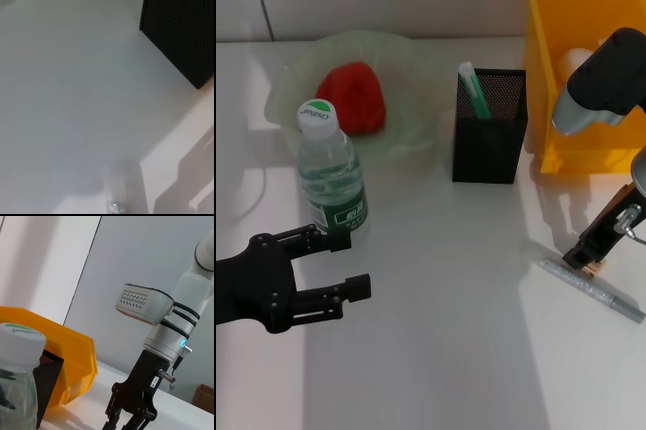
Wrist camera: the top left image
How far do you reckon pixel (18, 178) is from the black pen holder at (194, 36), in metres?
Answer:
Best guess: 0.158 metres.
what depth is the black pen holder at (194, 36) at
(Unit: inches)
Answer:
It's 6.7 inches away.
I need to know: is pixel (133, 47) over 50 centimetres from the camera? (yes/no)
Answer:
No.
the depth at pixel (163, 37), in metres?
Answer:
0.204 metres or so.
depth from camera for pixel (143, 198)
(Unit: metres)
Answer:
Somewhere near 0.197 metres.
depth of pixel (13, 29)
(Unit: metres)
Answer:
It's 0.232 metres away.
